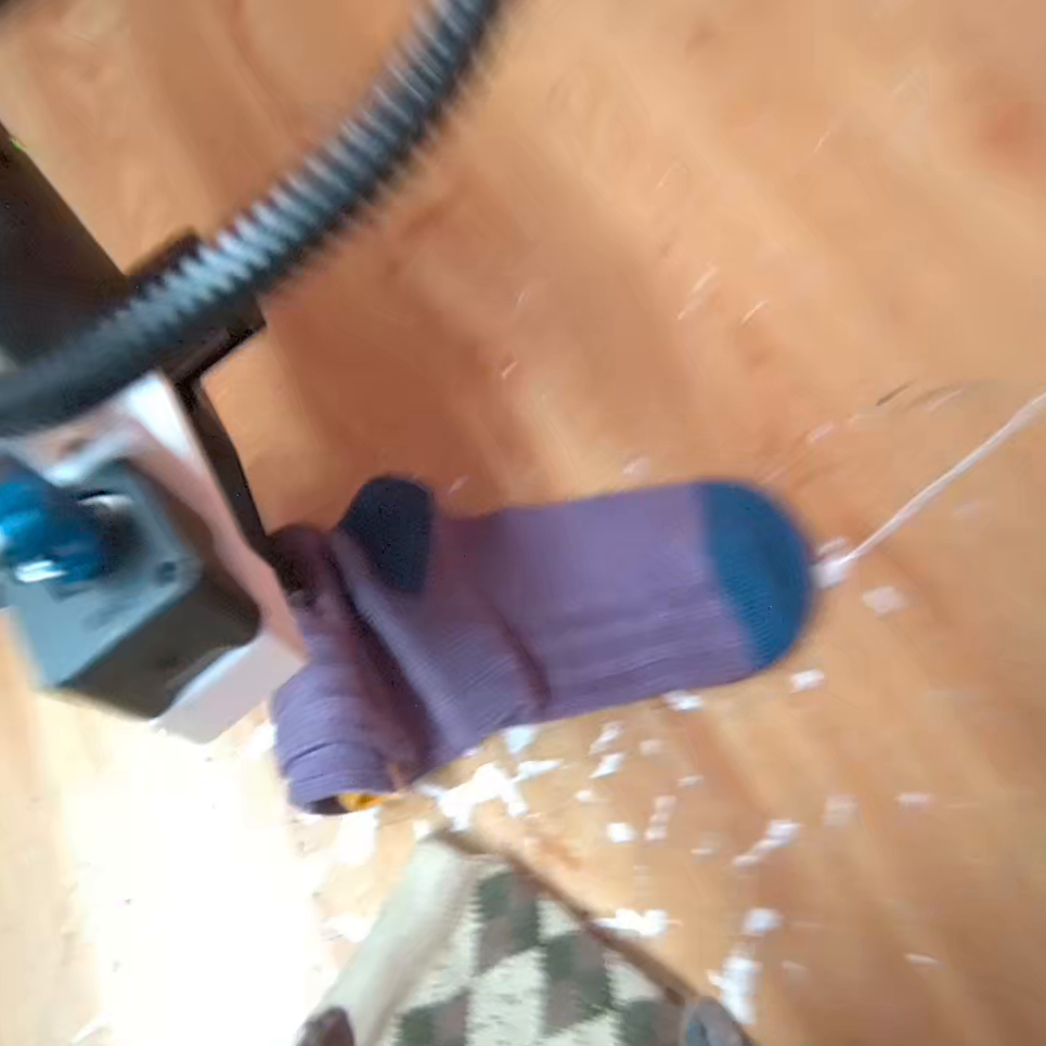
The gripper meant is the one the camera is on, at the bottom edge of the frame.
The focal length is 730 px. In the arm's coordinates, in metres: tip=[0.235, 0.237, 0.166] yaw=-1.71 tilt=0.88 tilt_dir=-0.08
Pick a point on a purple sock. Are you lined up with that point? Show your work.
Purple sock: at (564, 609)
Where the gripper would land if lowered vertically: (548, 997)
Offset right in the image ≈ 0.009 m
Offset up in the image ≈ 0.122 m
Image right, in the arm's axes = (cos(yaw), sin(yaw)) = (cos(-1.71), sin(-1.71)) = (-0.139, -0.990)
Image up, in the arm's axes = (-sin(yaw), cos(yaw)) = (0.990, -0.139)
Move = offset right · image right + offset up · image up = 0.009 · (-0.139, -0.990) + 0.122 · (0.990, -0.139) = (0.120, -0.026) m
Goal = tip + move = (0.235, 0.237) + (0.120, -0.026) = (0.355, 0.211) m
Distance to move = √(0.120² + (-0.026)²) = 0.123 m
Lined up (within 0.02 m)? 0.123 ≥ 0.02, so no
